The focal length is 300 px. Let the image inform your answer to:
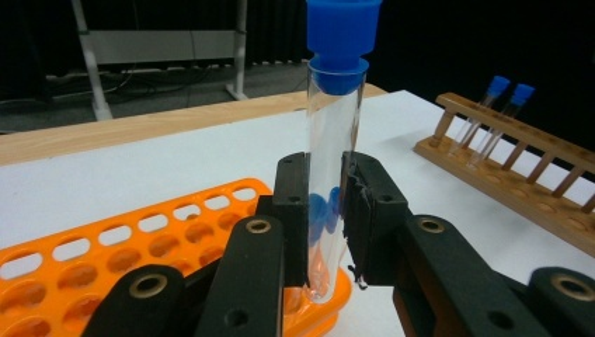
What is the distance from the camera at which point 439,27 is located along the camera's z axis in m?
1.067

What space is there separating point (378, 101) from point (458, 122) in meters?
0.145

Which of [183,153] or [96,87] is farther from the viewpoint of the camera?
[96,87]

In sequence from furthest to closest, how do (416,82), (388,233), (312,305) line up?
1. (416,82)
2. (312,305)
3. (388,233)

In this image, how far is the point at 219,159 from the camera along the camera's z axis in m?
0.344

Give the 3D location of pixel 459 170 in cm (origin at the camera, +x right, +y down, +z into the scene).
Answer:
(21.0, 0.3, 39.0)

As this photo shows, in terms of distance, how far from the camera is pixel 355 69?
0.199 feet

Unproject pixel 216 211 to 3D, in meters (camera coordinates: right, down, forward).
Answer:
(-0.056, 0.030, 0.215)

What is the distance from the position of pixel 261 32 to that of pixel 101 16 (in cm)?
103.4

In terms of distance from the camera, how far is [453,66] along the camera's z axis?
1.061m

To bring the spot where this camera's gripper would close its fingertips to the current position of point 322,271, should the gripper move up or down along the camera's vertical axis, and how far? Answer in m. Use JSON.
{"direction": "down", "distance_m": 0.027}

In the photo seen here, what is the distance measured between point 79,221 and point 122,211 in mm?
32

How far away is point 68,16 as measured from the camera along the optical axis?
155.1cm

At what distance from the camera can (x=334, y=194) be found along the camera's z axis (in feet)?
0.261

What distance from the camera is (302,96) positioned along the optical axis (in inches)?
22.76

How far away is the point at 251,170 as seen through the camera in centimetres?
33.8

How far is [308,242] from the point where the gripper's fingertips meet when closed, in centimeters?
3.3

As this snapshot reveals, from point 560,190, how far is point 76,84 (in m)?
2.102

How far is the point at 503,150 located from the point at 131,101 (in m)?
1.711

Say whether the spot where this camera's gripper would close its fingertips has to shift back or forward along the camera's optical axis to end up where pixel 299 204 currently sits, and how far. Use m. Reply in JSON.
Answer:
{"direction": "back", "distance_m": 0.036}

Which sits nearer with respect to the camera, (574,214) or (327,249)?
(327,249)

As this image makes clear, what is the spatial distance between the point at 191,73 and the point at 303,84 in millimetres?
776

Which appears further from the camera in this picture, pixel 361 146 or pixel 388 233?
pixel 361 146

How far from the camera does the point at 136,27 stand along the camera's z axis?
160.8cm

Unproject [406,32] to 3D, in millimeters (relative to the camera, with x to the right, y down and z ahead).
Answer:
(429, -530, 1182)

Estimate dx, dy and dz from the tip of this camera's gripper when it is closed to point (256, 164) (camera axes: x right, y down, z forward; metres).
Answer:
(-0.057, -0.011, 0.235)

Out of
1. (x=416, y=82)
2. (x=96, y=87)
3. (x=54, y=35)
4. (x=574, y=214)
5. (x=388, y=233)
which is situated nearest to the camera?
(x=388, y=233)
